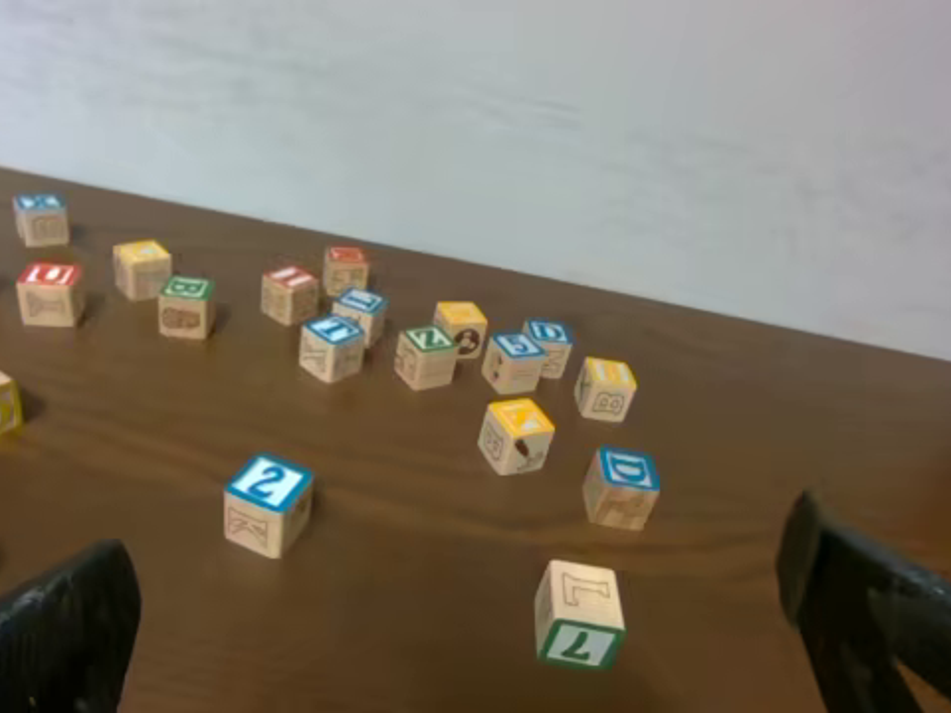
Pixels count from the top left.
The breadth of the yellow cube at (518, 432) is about 4 cm.
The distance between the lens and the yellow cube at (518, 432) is 35 cm.
